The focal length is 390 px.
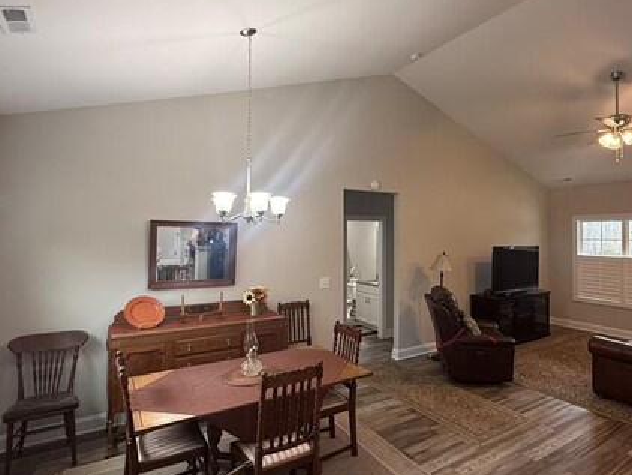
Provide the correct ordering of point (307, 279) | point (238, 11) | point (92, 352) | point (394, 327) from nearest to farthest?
1. point (238, 11)
2. point (92, 352)
3. point (307, 279)
4. point (394, 327)

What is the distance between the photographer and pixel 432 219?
550cm

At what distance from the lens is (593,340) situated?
3.65 m

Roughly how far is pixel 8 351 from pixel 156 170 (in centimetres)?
186

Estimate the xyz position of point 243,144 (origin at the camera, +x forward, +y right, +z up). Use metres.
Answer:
(4.23, -0.72, 0.98)

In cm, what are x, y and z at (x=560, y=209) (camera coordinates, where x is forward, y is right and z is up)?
(673, 465, 54)

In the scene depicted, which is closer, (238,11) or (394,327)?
(238,11)

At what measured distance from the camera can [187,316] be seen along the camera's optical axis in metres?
3.92

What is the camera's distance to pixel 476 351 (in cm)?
417

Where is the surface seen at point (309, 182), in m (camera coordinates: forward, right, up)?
(4.59, -0.04, 0.65)

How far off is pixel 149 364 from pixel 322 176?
102 inches

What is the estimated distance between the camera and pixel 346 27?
9.76 feet

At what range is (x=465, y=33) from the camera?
146 inches

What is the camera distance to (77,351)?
11.8 feet

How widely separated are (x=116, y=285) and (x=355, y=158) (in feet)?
9.50

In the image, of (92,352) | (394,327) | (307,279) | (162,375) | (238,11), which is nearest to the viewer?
(238,11)

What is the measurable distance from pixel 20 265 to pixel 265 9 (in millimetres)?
2867

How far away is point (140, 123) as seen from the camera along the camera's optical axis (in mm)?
3877

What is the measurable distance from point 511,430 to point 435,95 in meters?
4.17

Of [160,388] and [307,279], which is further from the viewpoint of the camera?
[307,279]

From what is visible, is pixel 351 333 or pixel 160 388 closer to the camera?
pixel 160 388

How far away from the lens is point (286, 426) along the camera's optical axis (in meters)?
2.31

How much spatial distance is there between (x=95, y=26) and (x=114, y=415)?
3.01 metres
